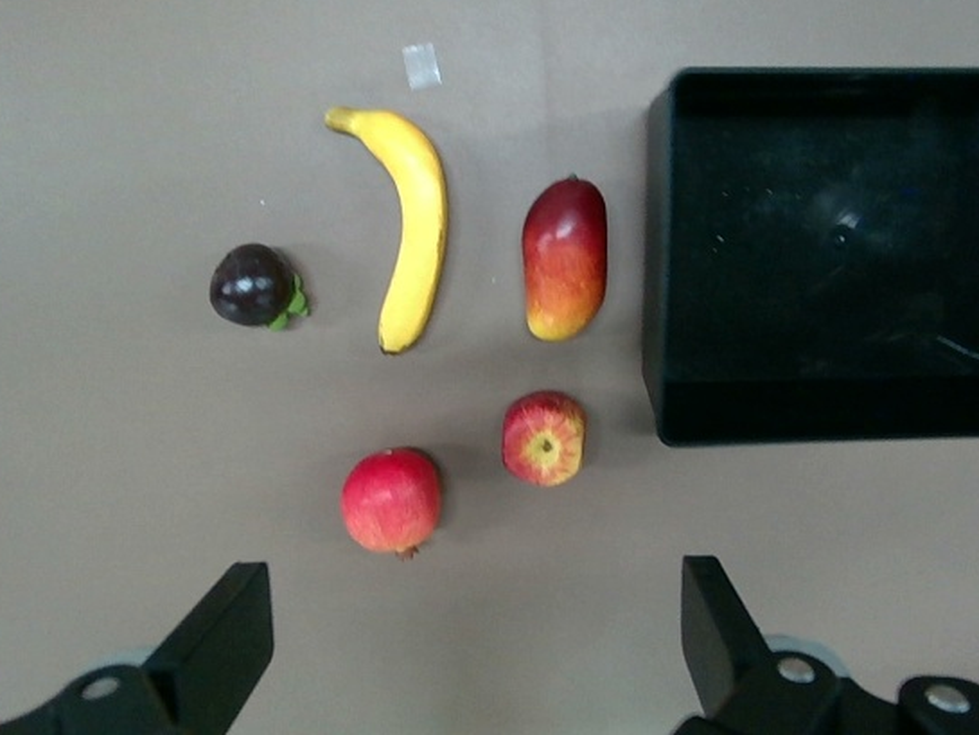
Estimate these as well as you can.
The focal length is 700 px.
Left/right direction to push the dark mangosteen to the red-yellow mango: right.
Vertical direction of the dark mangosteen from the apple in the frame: up
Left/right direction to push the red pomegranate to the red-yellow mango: right.
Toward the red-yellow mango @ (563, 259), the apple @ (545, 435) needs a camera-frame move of 1.2 centimetres right, 12.9 centimetres up and 2.6 centimetres back.
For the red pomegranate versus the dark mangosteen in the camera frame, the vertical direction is down.
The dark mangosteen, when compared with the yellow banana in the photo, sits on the left.
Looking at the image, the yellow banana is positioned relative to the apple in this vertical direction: up.
